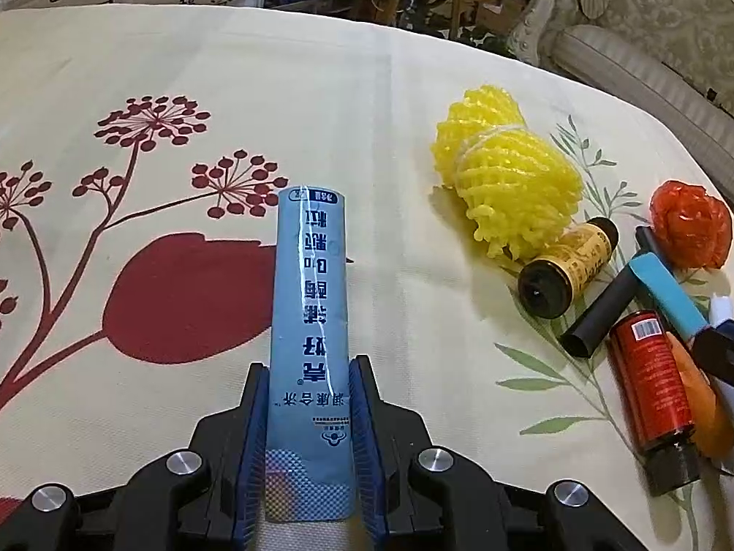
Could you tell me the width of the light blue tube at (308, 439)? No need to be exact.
about 2 cm
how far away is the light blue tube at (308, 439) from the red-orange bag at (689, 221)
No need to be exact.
about 22 cm
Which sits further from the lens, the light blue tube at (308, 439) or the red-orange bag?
the red-orange bag
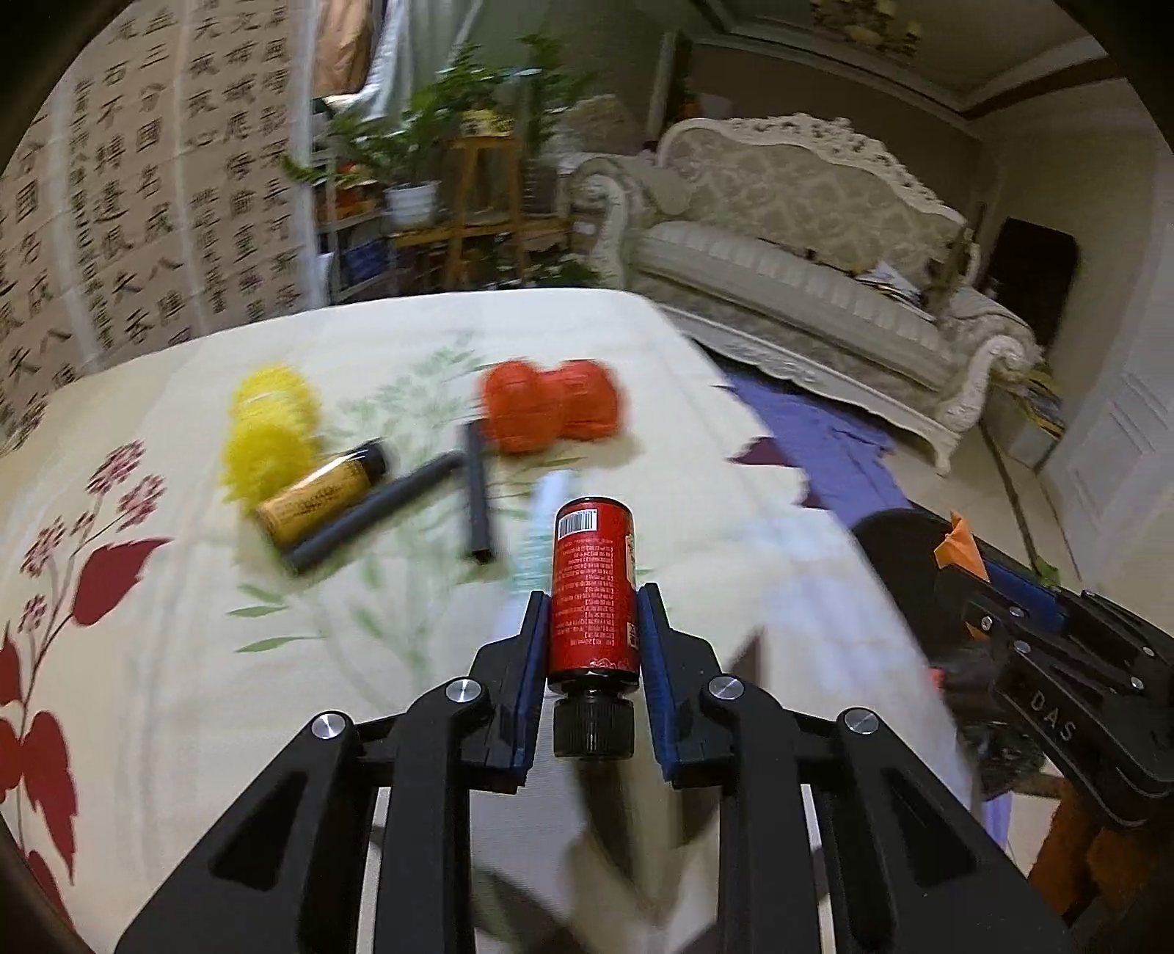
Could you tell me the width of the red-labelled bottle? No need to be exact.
about 2 cm
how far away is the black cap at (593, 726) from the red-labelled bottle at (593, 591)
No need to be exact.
about 3 cm
